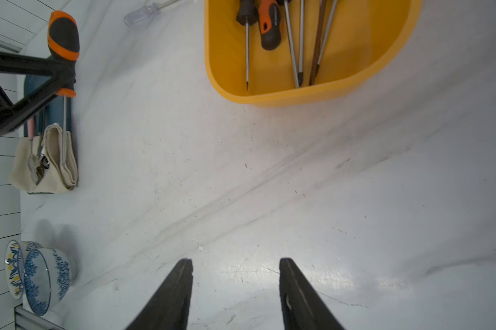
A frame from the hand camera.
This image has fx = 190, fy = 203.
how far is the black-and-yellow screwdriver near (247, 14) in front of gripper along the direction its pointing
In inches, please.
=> Looks like 8.0 in.
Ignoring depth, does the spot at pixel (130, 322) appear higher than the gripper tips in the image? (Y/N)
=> N.
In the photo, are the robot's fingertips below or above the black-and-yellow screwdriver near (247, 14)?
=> In the photo, the robot's fingertips are below the black-and-yellow screwdriver near (247, 14).
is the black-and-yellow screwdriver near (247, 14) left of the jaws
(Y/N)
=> N
